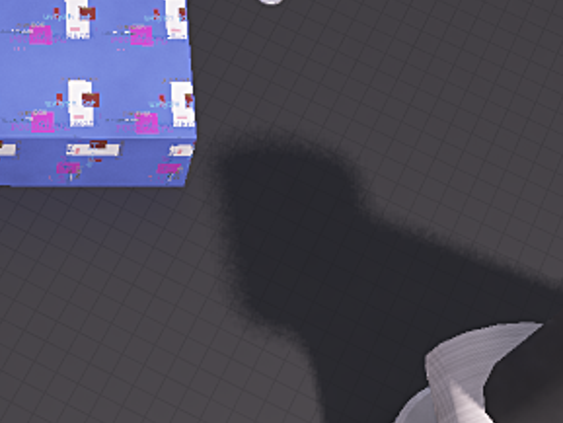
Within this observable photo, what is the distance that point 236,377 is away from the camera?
93.1 centimetres

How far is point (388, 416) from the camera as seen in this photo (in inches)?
36.90

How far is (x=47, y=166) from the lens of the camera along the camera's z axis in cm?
94.3

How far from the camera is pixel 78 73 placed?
0.934m
